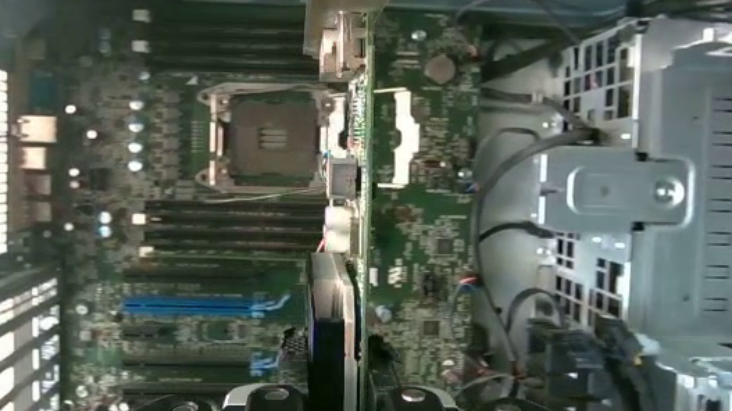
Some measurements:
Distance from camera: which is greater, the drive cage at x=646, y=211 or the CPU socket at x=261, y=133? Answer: CPU socket
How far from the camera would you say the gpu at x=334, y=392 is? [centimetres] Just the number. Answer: 13.1
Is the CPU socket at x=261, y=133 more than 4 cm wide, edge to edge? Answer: Yes.
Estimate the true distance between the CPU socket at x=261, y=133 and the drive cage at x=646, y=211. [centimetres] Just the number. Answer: 23.8
